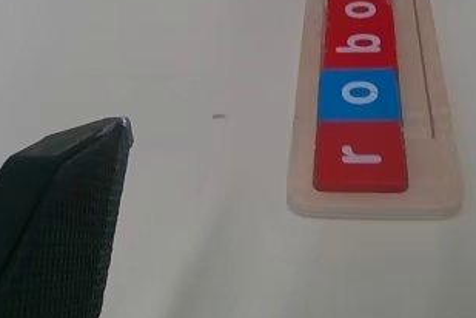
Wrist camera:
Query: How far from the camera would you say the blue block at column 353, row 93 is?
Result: 0.245 m
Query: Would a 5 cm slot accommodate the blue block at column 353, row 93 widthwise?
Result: yes
